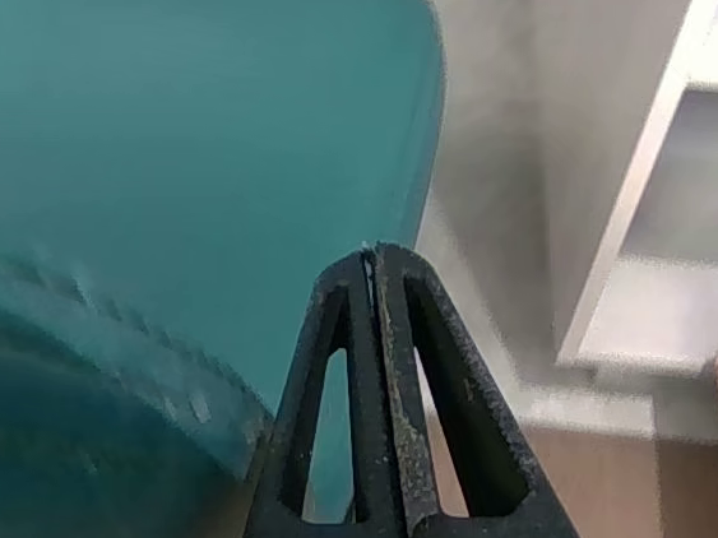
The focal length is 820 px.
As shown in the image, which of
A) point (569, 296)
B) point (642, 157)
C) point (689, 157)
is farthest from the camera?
point (689, 157)

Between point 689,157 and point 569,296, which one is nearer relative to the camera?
point 569,296

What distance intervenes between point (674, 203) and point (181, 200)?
0.911 meters

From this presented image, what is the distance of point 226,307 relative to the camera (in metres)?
0.248

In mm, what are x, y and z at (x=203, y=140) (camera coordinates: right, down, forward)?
(-59, -49, 310)

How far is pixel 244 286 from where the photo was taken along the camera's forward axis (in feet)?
0.840

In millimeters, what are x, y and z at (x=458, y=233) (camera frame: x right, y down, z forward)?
(141, -50, 1181)

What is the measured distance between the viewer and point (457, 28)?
1.550 metres

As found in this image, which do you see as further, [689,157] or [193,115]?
[689,157]

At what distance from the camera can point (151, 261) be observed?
0.873 ft

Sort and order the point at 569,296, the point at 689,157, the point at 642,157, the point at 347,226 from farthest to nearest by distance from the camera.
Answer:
the point at 689,157 > the point at 569,296 > the point at 642,157 > the point at 347,226

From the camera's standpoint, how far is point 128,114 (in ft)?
1.048

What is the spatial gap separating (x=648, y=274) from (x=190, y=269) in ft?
2.643

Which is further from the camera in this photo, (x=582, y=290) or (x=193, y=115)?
(x=582, y=290)

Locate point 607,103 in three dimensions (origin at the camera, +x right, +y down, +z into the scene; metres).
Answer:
(0.243, -0.162, 0.825)

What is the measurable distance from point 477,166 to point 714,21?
0.627 m

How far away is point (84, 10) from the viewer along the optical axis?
366 mm

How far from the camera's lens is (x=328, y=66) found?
0.342m

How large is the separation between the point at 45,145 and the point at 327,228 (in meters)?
0.116

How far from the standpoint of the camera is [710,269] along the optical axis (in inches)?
38.49

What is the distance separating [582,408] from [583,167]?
286mm

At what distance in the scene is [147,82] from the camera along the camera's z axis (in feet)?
1.089

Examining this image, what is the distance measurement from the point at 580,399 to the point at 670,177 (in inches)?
12.77
